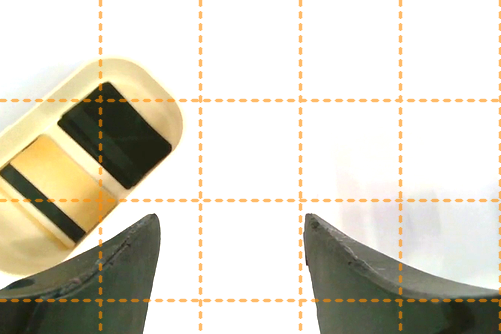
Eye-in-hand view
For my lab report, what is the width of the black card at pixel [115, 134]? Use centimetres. 5.9 cm.
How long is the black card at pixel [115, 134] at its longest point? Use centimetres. 8.8 cm.
